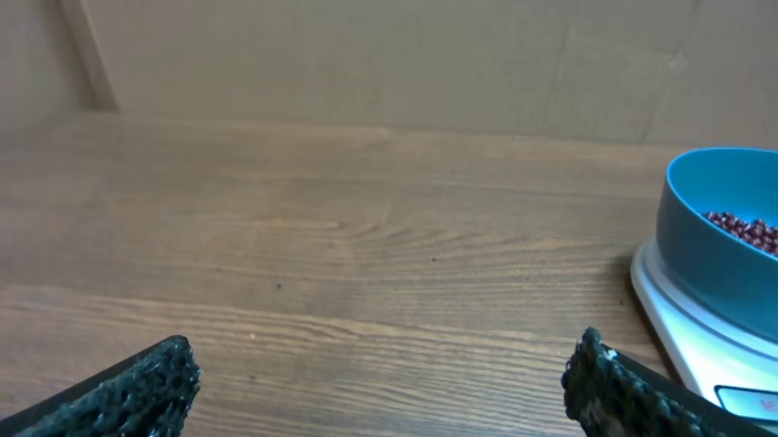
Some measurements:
The scale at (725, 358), relative to the gripper: left side or right side? right
How far must the jaws travel forward to reach the level of the scale? [centimetres] Leave out the unit. 11
Would the gripper still be short of the blue bowl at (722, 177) after advancing 10 cm in the direction it points? yes
Is the blue bowl sitting left or right of the fingertips? right
